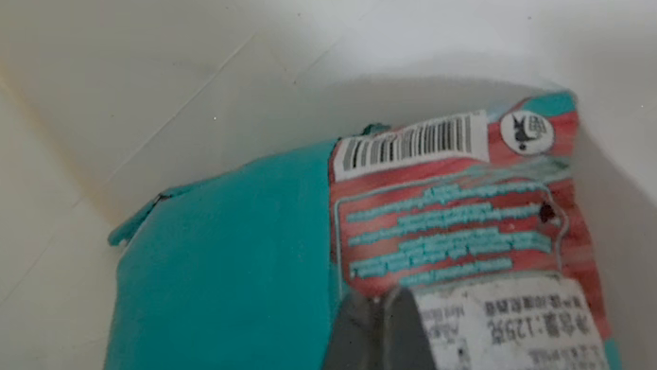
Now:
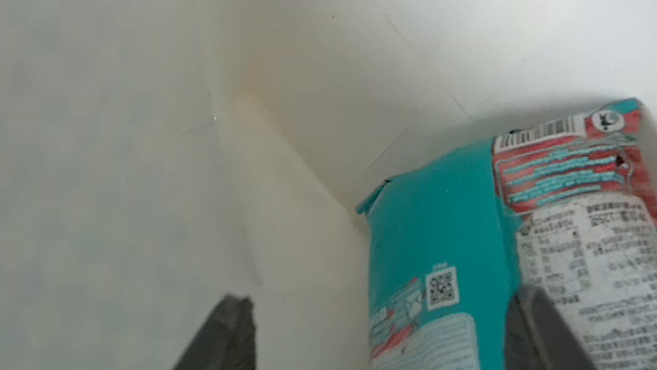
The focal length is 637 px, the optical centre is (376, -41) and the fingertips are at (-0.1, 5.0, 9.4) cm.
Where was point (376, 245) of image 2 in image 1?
[119, 326]
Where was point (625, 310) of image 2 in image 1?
out of view
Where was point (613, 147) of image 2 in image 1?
[536, 185]
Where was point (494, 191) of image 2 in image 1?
[328, 255]
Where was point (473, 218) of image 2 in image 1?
[284, 309]
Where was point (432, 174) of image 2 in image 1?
[227, 202]
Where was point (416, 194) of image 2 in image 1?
[196, 238]
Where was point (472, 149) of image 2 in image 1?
[296, 162]
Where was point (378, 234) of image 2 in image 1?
[125, 304]
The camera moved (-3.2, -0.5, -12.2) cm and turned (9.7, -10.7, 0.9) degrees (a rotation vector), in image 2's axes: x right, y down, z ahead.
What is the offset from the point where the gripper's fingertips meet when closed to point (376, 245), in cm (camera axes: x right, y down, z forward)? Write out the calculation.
Match in image 1: (119, 326)
Lens distortion: small
Corrected for the turn = (119, 326) rotated by (-9.7, 10.7, -0.9) degrees = (234, 462)
Shift in y = 462 - 245 = 217 px
Pixels from centre = 462 - (-41) = 503 px
Depth = (focal length * move down - pixels from centre * move ahead) / shift = (637 * (-0.5) - 503 * (-12.2)) / 217 = (-318.5 - (-6136.6)) / 217 = 5818.1 / 217 = 26.8 cm
Right of the camera: about 0.0 cm
Down from the camera: about 11.3 cm
Offset = (right, down, depth) - fingertips = (0.0, 11.3, 26.8) - (-0.1, 5.0, 9.4) = (0.1, 6.3, 17.4) cm
If I closed now, would that point be between the fingertips? no
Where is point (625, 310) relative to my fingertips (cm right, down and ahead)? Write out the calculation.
Match in image 1: out of view, so can't triangulate
Estimated depth: about 20.2 cm
Right of the camera: about 7.9 cm
Down from the camera: about 10.5 cm
Offset = (right, down, depth) - fingertips = (7.9, 10.5, 20.2) - (-0.1, 5.0, 9.4) = (8.0, 5.5, 10.8) cm
If I closed now, would that point be between the fingertips? no
